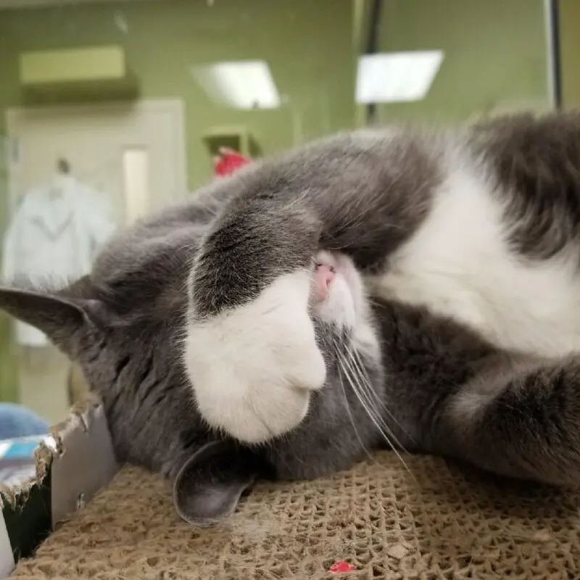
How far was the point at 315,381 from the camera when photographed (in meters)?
0.69

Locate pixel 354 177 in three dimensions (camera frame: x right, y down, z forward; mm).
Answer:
(104, -182, 942)

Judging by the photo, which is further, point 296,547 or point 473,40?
point 473,40

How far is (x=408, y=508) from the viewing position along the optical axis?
76cm

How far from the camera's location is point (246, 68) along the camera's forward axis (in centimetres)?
340

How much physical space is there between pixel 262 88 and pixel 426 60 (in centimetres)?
107

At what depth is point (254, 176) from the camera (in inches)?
39.2

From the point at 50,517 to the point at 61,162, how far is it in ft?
9.91

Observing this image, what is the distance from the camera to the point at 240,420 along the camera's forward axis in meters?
0.71

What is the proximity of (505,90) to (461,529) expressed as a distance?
6.25ft

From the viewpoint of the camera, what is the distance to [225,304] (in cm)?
73

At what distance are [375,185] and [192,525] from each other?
1.91 ft

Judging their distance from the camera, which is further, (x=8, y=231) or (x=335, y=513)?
(x=8, y=231)

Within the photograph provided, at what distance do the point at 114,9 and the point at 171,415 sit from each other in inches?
123

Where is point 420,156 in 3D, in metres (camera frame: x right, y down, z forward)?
(0.23, -0.24, 1.05)

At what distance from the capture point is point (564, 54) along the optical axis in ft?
6.13

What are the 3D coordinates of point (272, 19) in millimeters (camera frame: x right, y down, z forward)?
(-102, -1556, 3352)

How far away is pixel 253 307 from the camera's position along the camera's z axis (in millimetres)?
711

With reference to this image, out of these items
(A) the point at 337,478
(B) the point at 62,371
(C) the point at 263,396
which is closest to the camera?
(C) the point at 263,396

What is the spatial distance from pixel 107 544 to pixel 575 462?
59 centimetres

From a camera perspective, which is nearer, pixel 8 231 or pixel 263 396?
pixel 263 396

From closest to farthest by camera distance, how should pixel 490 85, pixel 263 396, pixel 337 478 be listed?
pixel 263 396 < pixel 337 478 < pixel 490 85

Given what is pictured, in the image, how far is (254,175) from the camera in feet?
3.29
